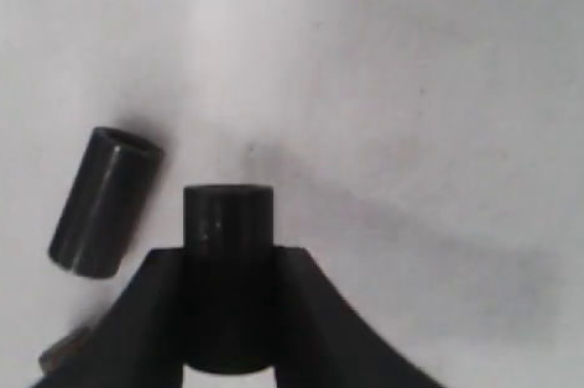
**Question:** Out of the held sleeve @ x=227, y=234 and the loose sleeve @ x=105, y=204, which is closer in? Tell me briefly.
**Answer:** The held sleeve is nearer.

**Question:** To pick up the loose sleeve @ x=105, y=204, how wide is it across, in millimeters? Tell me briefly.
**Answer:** That'd be about 17 mm.

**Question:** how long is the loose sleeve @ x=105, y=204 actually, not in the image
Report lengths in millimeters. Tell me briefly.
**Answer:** Estimated 34 mm.

